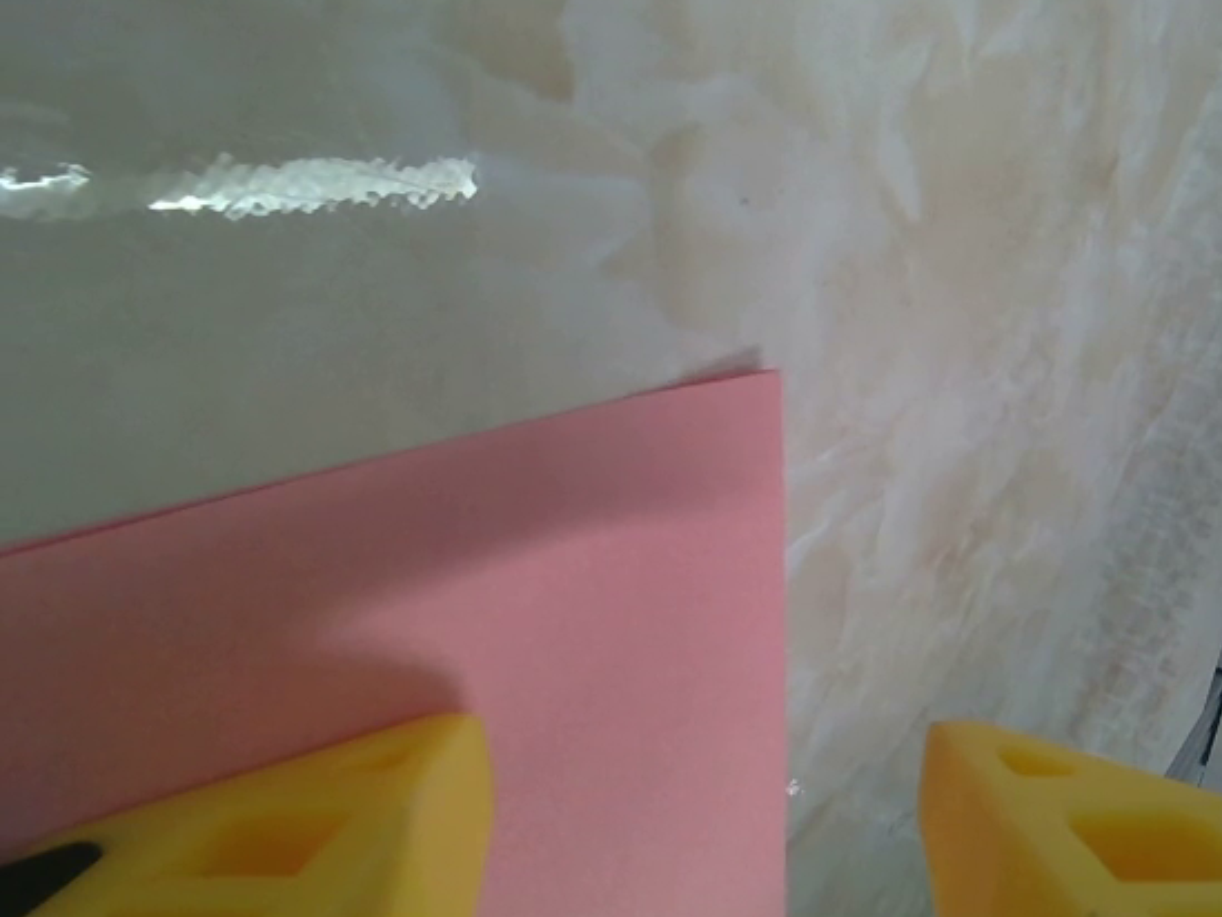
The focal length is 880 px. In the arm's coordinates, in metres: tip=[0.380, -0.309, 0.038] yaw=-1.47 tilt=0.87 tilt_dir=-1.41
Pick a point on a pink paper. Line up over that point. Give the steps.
Pink paper: at (566, 577)
Spot straight below the gripper: (584, 683)
Error right in the picture ~ -0.001 m
Error up in the picture ~ 0.015 m
Picture right, in the arm's axes = (cos(yaw), sin(yaw)) = (cos(-1.47), sin(-1.47)) = (0.101, -0.995)
Picture up, in the arm's axes = (-sin(yaw), cos(yaw)) = (0.995, 0.101)
Move = error right * picture right + error up * picture up = -0.001 * (0.101, -0.995) + 0.015 * (0.995, 0.101) = (0.015, 0.003) m
Target = tip + move = (0.380, -0.309) + (0.015, 0.003) = (0.395, -0.306) m
Length of the move = sqrt(0.015**2 + 0.003**2) = 0.015 m
Lined up before the move (within 0.02 m)? 0.015 < 0.02, so yes
